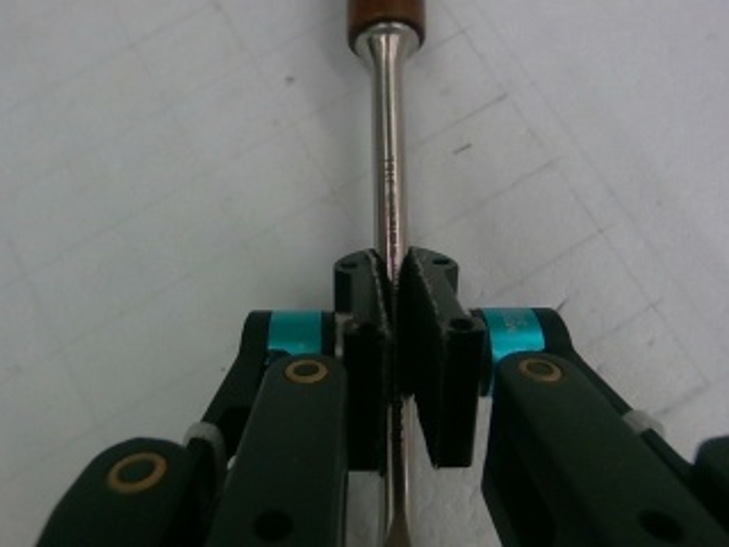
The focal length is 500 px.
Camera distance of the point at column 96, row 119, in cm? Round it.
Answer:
Seen from the camera, the point at column 96, row 119 lies at a depth of 12 cm.
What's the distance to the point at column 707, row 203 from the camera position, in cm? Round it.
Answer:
The point at column 707, row 203 is at a depth of 12 cm.
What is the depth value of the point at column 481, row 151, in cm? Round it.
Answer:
The point at column 481, row 151 appears at a camera distance of 12 cm.
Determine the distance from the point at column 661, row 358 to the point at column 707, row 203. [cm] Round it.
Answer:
Between the point at column 661, row 358 and the point at column 707, row 203, the distance is 4 cm.
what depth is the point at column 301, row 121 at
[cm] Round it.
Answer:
The point at column 301, row 121 is at a depth of 12 cm.
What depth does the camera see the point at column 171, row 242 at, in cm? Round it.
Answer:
In this image, the depth of the point at column 171, row 242 is roughly 11 cm.
